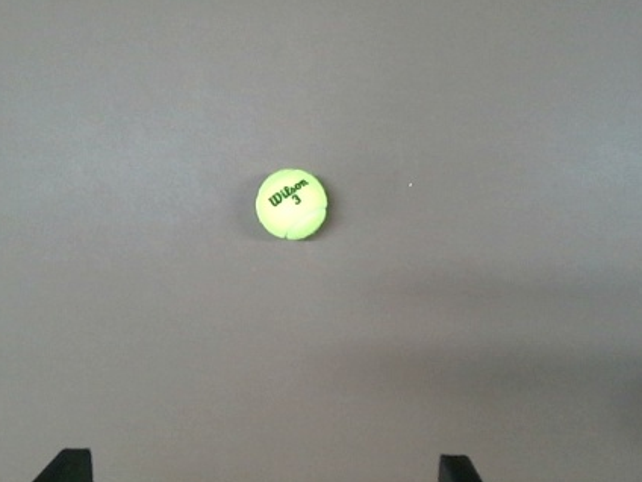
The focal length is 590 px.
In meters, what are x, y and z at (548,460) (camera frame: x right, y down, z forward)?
(0.243, 0.234, 0.621)

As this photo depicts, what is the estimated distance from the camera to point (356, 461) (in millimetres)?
622

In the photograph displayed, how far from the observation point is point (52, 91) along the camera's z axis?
0.605 m

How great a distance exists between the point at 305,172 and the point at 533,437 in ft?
1.213

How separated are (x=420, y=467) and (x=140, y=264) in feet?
1.210

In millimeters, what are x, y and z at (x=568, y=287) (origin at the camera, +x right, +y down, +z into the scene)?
(256, 48, 613)

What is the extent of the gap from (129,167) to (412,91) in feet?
0.989

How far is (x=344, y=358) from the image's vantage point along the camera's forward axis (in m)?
0.616

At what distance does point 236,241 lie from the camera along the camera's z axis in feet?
2.005

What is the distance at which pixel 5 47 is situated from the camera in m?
0.604

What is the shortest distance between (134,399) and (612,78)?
23.52 inches

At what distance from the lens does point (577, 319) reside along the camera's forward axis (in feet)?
2.015

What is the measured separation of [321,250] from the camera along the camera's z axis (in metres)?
0.611

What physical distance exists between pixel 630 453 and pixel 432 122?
0.409m

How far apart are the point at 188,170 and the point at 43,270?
190 millimetres

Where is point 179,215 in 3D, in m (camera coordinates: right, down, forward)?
(-0.148, -0.026, 0.610)

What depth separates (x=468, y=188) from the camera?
608 mm

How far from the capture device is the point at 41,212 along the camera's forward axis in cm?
61.1
